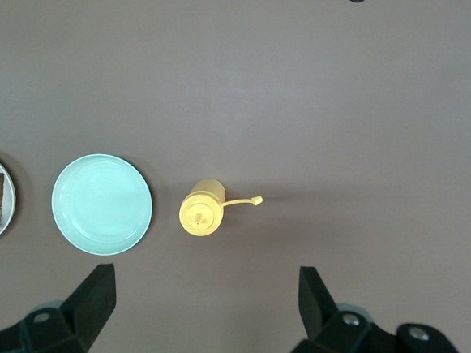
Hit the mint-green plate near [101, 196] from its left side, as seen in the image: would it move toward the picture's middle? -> yes
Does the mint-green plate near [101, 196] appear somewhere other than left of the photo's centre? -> no
